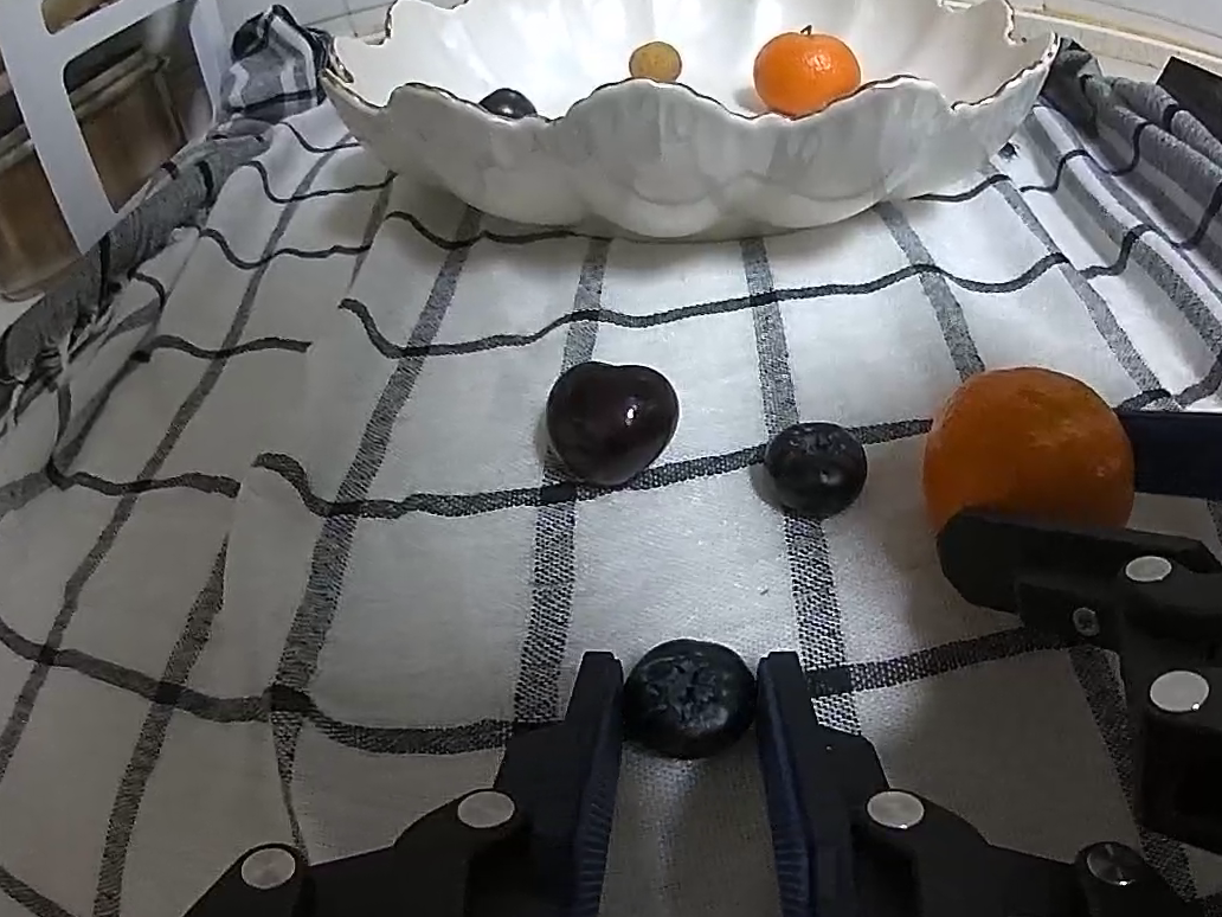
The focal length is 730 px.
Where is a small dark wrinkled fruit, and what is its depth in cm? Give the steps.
Pixel: (693, 690)
Endpoints: (688, 640), (688, 757)
Span in pixels = 757 - 640 = 117 px
Physical span ≈ 2.0 cm
Depth = focal length * physical span / span in pixels = 730 * 2.0 / 117 = 12.5 cm
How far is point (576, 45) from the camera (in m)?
0.32
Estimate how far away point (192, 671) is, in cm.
13.2
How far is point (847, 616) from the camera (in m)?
0.14
